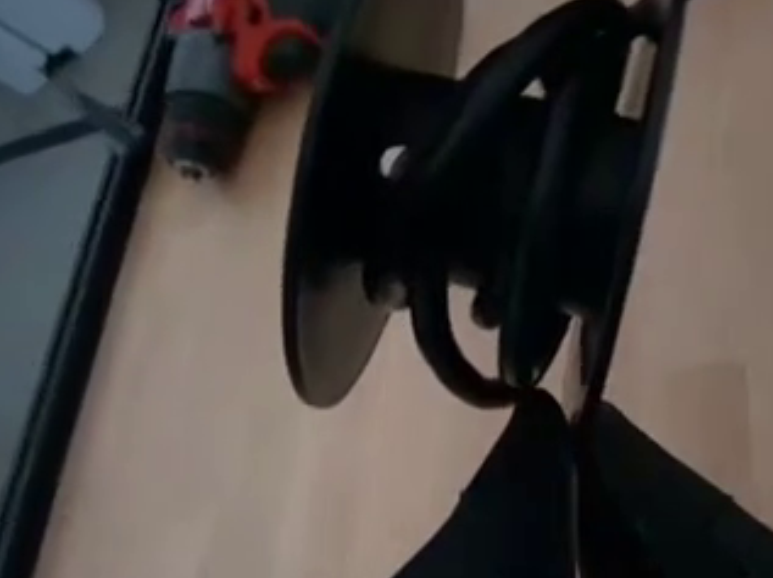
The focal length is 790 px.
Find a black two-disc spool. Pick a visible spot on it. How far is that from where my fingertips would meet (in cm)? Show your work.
Where the fingertips would meet: pixel (580, 442), depth ≈ 11.0 cm
Black two-disc spool: pixel (471, 176), depth ≈ 11.1 cm
Forward = object depth - fingertip depth = 11.1 - 11.0 = 0.1 cm
Right of the fingertips ≈ -1.5 cm
Down from the fingertips ≈ -3.7 cm
Total distance = √(forward² + right² + down²) = √(0.1² + (-1.5)² + (-3.7)²) = 4.0 cm
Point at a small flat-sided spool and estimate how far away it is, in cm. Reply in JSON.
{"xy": [325, 269], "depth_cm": 10.7}
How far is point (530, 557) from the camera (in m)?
0.065
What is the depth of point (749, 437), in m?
0.291
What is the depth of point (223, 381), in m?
0.424
